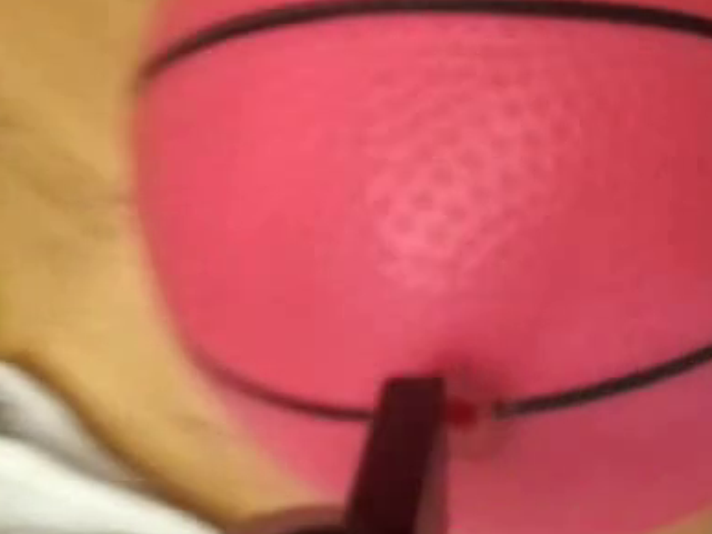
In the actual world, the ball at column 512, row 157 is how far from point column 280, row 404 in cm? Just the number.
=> 4.5
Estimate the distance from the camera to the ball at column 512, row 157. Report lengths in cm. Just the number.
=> 15.4
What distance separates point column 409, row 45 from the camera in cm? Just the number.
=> 15.5
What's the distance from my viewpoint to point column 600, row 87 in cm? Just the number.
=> 15.3
